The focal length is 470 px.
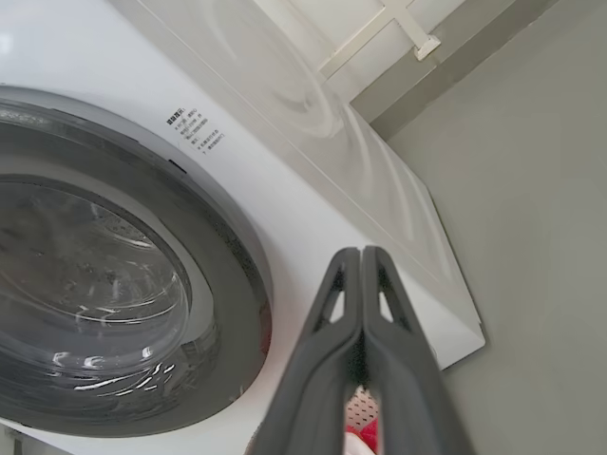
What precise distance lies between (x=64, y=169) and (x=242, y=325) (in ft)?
0.819

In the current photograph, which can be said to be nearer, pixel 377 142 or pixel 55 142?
pixel 55 142

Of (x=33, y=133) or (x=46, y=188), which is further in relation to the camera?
(x=46, y=188)

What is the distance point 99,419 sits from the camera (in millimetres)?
671

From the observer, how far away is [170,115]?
0.456 metres

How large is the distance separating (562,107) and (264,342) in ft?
2.414

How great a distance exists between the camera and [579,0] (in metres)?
1.059

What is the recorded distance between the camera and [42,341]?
2.234ft

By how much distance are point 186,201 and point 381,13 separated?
1.066 metres

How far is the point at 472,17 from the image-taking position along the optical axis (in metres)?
1.272

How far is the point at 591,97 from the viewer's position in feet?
2.704

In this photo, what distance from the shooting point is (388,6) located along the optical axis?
1.275m

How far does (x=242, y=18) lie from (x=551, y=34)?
789 millimetres

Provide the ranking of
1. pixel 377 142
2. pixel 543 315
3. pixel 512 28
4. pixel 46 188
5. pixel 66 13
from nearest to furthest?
pixel 66 13 < pixel 46 188 < pixel 543 315 < pixel 377 142 < pixel 512 28

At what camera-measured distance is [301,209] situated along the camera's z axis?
1.677 feet

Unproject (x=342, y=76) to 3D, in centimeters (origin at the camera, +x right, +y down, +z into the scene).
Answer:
(12.5, -48.4, 148.7)

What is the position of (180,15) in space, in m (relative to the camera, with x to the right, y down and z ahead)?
(-0.132, -0.228, 0.511)

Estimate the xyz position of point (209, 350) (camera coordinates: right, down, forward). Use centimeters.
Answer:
(-11.7, 15.5, 59.6)

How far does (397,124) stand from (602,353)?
928 mm

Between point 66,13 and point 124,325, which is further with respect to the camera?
point 124,325

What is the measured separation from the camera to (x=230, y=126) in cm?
46.0

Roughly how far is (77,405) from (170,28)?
515 mm

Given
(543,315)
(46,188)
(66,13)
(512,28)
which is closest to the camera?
(66,13)
